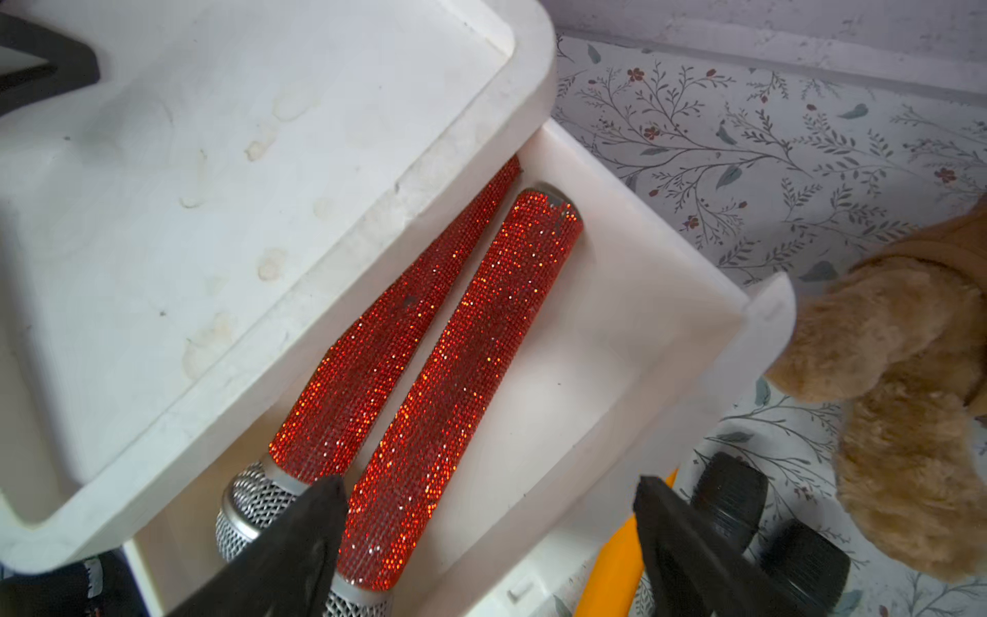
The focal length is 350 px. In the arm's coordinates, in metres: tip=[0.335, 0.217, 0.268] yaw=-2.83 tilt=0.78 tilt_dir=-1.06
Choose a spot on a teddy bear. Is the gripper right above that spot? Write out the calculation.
Teddy bear: at (885, 348)
Going straight down, the gripper lands at: (524, 459)
Gap right in the image ≈ 0.211 m
Gap up in the image ≈ 0.058 m
Image right, in the arm's axes = (cos(yaw), sin(yaw)) = (cos(-2.83), sin(-2.83)) = (-0.952, -0.307)
Image up, in the arm's axes = (-sin(yaw), cos(yaw)) = (0.307, -0.952)
Move = gap right × image right + gap up × image up = 0.211 × (-0.952, -0.307) + 0.058 × (0.307, -0.952) = (-0.183, -0.120) m
Goal = tip + move = (0.335, 0.217) + (-0.183, -0.120) = (0.152, 0.097) m
Length of the move = √((-0.183)² + (-0.120)²) = 0.219 m
Lined up (within 0.02 m)? 0.219 ≥ 0.02, so no
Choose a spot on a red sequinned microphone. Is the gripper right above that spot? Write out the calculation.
Red sequinned microphone: at (399, 489)
Going straight down, the gripper lands at: (524, 459)
Gap right in the image ≈ -0.049 m
Gap up in the image ≈ -0.007 m
Image right, in the arm's axes = (cos(yaw), sin(yaw)) = (cos(-2.83), sin(-2.83)) = (-0.952, -0.307)
Image up, in the arm's axes = (-sin(yaw), cos(yaw)) = (0.307, -0.952)
Move = gap right × image right + gap up × image up = -0.049 × (-0.952, -0.307) + (-0.007) × (0.307, -0.952) = (0.044, 0.022) m
Goal = tip + move = (0.335, 0.217) + (0.044, 0.022) = (0.379, 0.239) m
Length of the move = √(0.044² + 0.022²) = 0.049 m
Lined up (within 0.02 m)? 0.049 ≥ 0.02, so no
